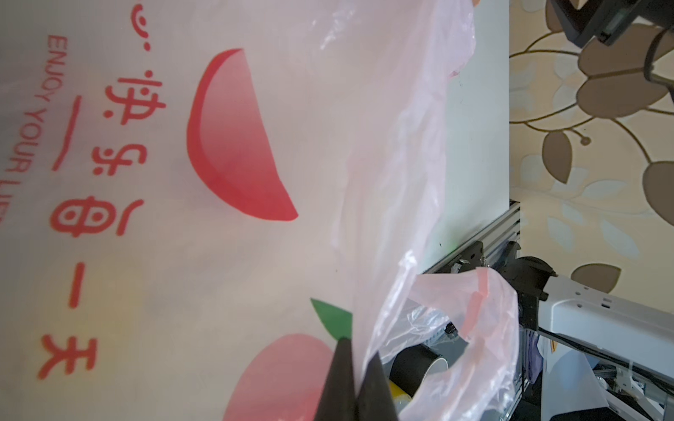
The picture puts the surface at (164,402) at a depth of 25 centimeters.
Along the camera's viewing axis, the surface at (163,219) is 23 centimeters out.
Of the surface at (560,43) and the surface at (524,247), the one with the larger depth is the surface at (524,247).
